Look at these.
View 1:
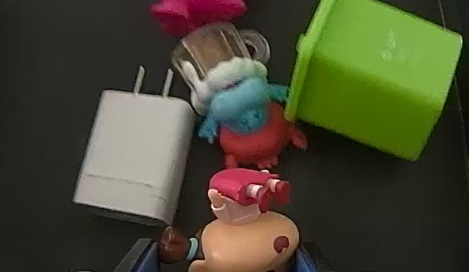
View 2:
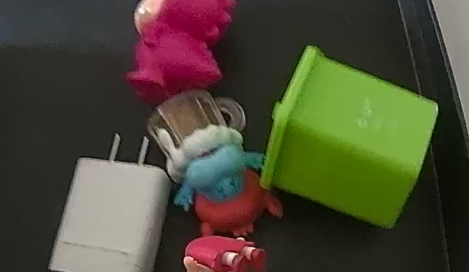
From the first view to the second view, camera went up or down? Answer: Up
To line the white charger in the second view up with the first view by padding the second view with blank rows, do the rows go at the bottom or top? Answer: Bottom
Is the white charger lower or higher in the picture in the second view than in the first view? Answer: Lower
